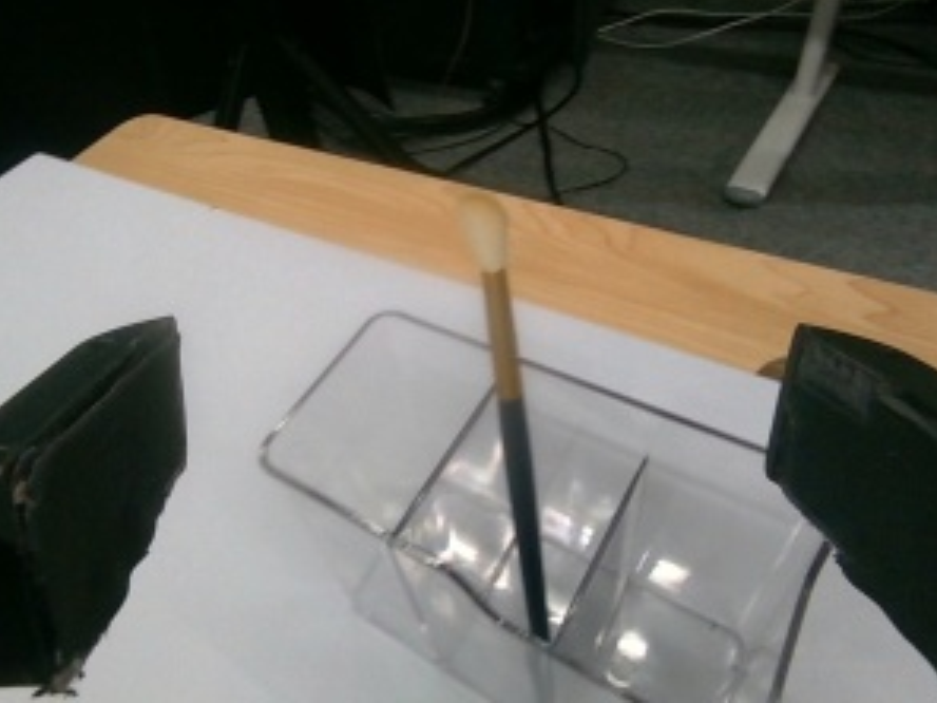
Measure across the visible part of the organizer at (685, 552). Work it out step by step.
Actual size ≈ 13.2 cm
Opposite edges: (266, 438), (794, 635)
Size in pixels = √((794 − 266)² + (635 − 438)²) = 564 px
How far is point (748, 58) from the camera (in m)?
1.630
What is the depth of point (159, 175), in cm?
52.0
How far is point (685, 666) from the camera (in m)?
0.219
